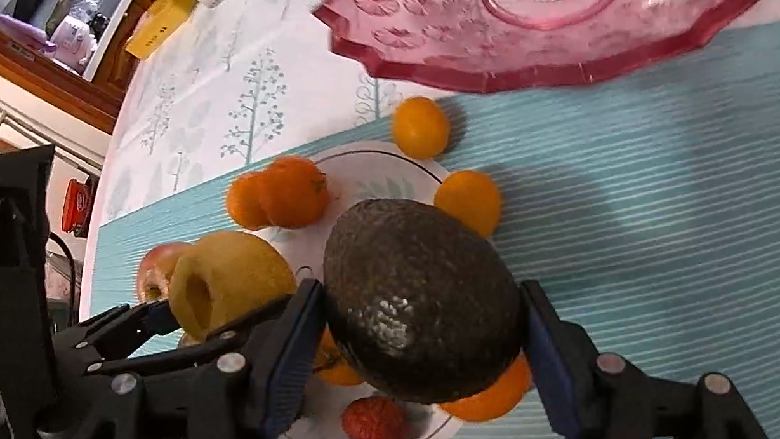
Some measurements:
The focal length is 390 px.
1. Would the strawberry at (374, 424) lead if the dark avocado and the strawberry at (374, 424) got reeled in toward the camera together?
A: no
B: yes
A
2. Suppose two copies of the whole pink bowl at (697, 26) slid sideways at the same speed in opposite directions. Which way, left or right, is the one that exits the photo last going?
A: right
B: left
B
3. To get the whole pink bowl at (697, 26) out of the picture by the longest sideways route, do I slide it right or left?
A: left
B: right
A
